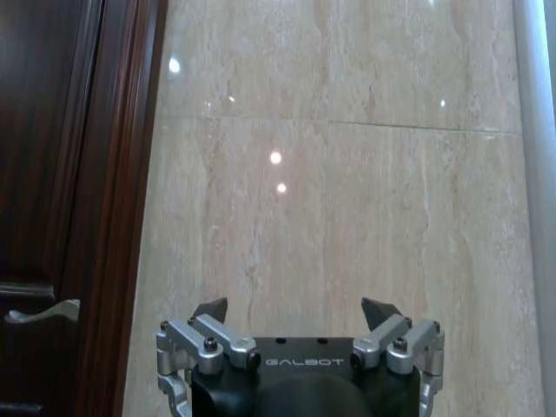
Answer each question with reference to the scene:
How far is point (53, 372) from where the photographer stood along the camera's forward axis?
45.7cm

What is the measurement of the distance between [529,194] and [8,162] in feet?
2.753

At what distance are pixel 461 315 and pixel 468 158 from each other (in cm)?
15.6

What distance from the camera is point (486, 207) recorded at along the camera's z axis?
0.367 m

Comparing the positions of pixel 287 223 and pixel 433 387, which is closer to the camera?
pixel 433 387

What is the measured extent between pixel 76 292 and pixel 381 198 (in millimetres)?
503

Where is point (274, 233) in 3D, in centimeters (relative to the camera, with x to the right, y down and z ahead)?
(-0.8, 2.0, 37.5)

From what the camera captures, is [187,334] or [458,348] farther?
[458,348]

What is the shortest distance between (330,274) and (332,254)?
0.061ft

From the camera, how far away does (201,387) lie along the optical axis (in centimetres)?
11.8

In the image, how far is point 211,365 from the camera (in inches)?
4.84

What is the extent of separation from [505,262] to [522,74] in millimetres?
198

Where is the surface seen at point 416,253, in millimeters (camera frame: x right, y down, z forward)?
(174, 39, 362)

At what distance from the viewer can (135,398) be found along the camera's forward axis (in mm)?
354

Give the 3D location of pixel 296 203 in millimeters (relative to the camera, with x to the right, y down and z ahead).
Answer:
(21, -9, 379)

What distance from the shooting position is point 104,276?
36.1 centimetres

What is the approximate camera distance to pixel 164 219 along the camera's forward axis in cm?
38.5

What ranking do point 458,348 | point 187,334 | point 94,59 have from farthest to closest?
point 94,59, point 458,348, point 187,334

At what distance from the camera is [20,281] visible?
483 mm

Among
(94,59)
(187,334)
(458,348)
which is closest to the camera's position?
(187,334)

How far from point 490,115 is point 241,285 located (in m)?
0.379

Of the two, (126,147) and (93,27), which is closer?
(126,147)

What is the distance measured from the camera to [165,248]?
37.9 cm
